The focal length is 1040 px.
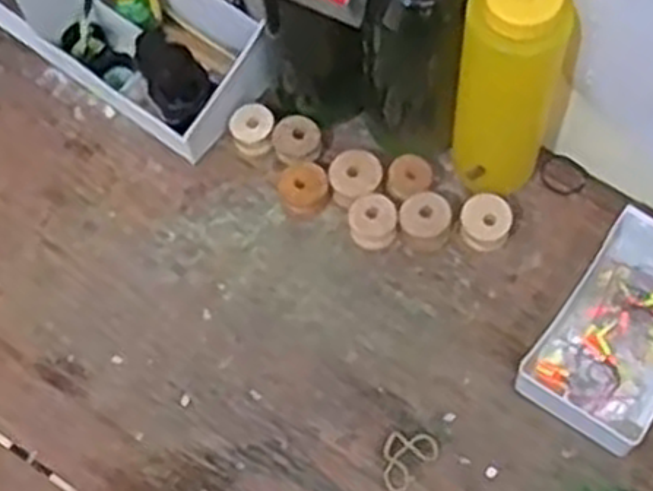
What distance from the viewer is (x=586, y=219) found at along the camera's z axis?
693 millimetres

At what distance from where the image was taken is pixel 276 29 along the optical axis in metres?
0.68

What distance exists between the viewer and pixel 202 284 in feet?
2.27

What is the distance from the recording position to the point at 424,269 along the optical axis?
0.68 meters

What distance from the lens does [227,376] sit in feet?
2.18

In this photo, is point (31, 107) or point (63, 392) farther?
point (31, 107)

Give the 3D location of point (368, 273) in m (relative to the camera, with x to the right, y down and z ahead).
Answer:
(0.028, 0.019, 0.678)

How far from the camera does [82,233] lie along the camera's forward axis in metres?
0.71

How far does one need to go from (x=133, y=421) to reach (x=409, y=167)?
0.24m

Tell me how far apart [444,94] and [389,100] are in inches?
1.46

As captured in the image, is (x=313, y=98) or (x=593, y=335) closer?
(x=593, y=335)

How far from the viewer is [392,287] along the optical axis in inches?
26.59

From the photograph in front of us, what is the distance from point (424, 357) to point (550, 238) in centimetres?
12.1

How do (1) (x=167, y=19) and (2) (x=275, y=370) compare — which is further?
(1) (x=167, y=19)

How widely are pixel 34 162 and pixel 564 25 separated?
1.238 feet

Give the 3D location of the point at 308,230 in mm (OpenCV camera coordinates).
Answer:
(-12, -10, 703)

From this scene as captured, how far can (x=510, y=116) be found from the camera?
0.64m

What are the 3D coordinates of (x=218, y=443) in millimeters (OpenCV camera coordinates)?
(-66, 122, 647)

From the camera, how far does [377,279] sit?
0.68m

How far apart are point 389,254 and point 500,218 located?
7.8 centimetres

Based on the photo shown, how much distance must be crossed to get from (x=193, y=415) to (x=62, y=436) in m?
0.08
